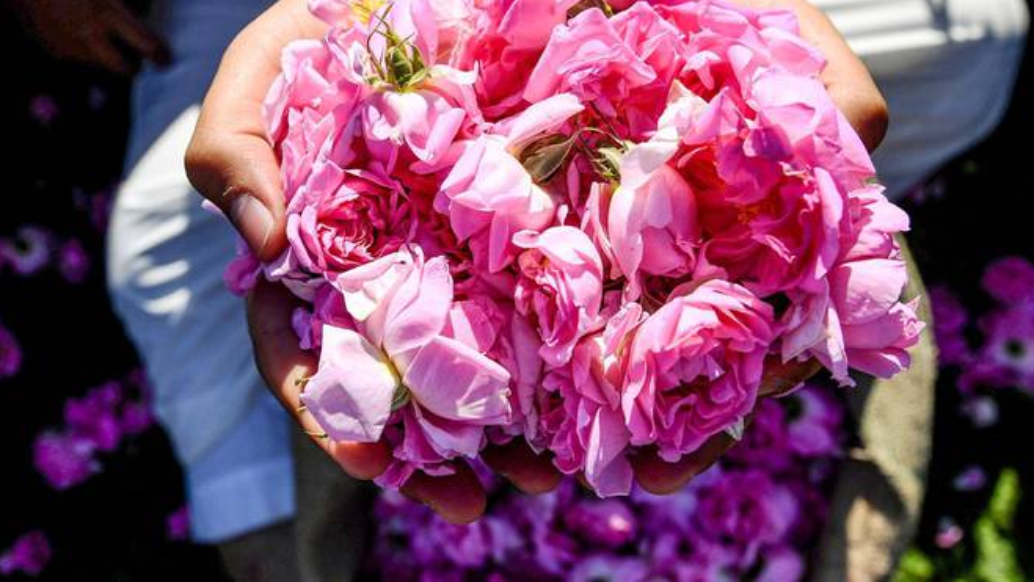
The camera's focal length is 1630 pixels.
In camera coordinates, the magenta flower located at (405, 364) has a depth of 19.3 inches.
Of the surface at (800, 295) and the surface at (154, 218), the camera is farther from the surface at (154, 218).
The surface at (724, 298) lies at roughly 18.9 inches from the camera.
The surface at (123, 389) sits 39.1 inches from the camera.
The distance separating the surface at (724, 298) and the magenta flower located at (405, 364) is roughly 3.8 inches.
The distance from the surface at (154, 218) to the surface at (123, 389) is 9.2 inches.
